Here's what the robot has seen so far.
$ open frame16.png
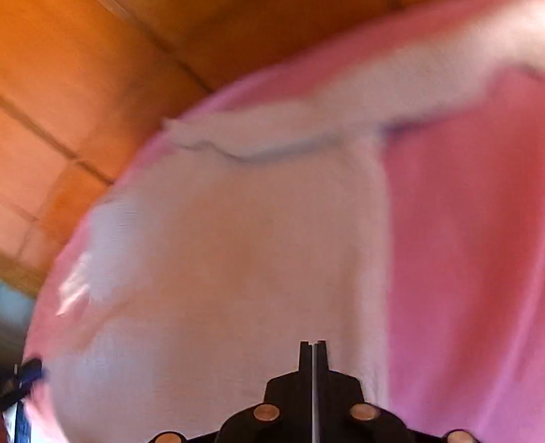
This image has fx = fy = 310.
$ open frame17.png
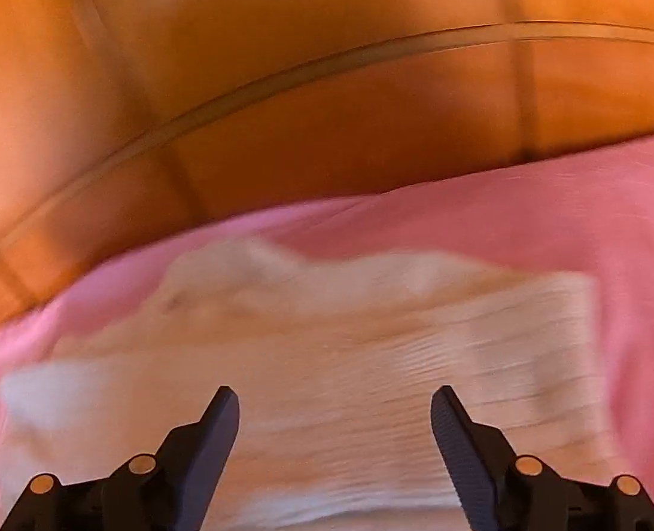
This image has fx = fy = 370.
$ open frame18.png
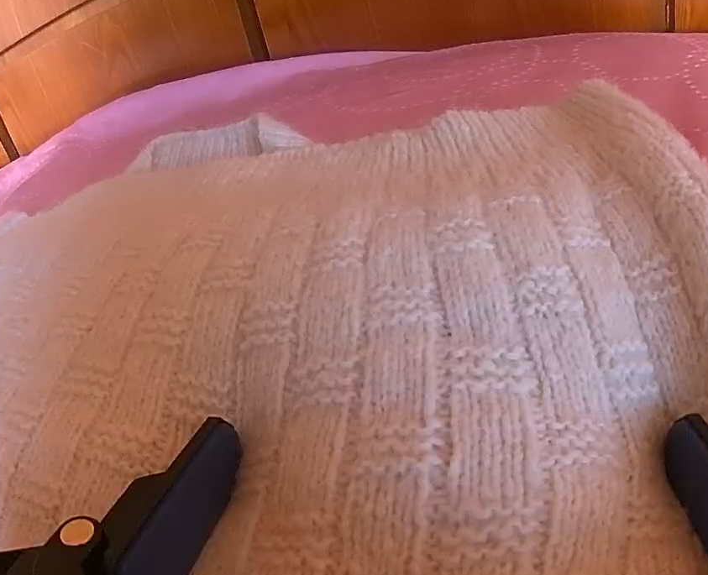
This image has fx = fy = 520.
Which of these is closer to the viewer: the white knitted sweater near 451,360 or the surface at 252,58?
The white knitted sweater near 451,360.
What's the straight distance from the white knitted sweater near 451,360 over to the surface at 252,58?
Around 41.1 cm.
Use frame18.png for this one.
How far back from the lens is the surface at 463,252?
Around 12.3 cm.
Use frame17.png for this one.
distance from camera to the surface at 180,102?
Around 32.0 cm.
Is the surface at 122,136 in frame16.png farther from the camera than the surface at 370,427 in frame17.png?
Yes.
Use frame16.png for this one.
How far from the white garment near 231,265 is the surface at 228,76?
Around 43.8 cm.
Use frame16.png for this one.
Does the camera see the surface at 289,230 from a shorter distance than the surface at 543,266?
No.
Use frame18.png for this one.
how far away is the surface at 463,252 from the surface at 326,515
Around 6.9 cm.
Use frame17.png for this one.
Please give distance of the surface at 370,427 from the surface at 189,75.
Around 33.7 cm.
